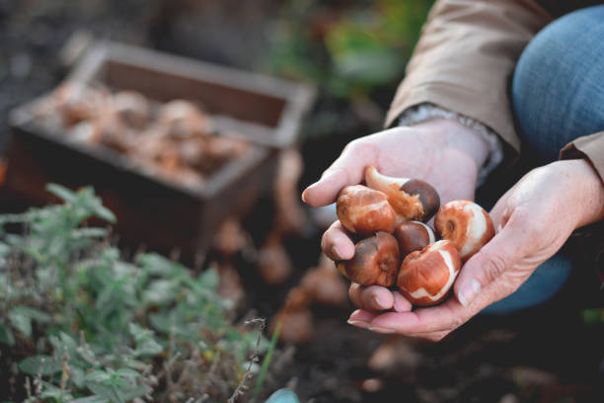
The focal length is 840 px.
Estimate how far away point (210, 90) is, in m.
1.091
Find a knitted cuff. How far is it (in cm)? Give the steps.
Pixel: (465, 120)
Edges: (412, 107), (502, 158)
Size in the image = √((502 − 412)² + (158 − 107)²) = 103 px
Actual size ≈ 8.1 cm
Distance = focal length × actual size / size in the image = 840 × 8.1 / 103 = 66.1 cm
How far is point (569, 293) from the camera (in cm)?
67.4
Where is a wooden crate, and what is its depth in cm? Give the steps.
Pixel: (144, 191)
Edges: (8, 170), (298, 125)
Size in the image = √((298 − 8)² + (170 − 125)²) = 293 px
Actual size ≈ 31.1 cm
Distance = focal length × actual size / size in the image = 840 × 31.1 / 293 = 89.2 cm
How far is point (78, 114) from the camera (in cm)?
93.4
